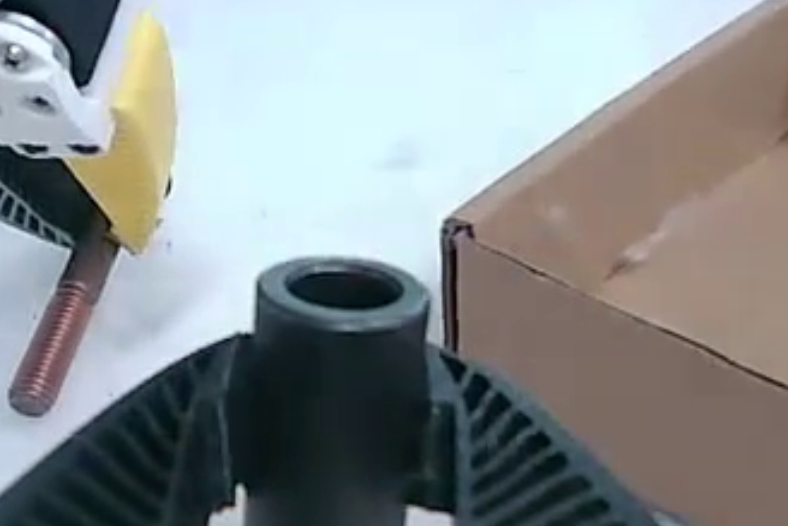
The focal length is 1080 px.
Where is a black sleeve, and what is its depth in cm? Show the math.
Pixel: (337, 505)
Opposite edges: (231, 429), (425, 442)
Size in pixels = sqrt((425 - 231)^2 + (442 - 429)^2) = 194 px
Actual size ≈ 2.2 cm
Depth = focal length * actual size / size in pixels = 1080 * 2.2 / 194 = 12.2 cm
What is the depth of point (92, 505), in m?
0.098
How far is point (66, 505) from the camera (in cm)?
9.8
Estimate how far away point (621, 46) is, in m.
0.370
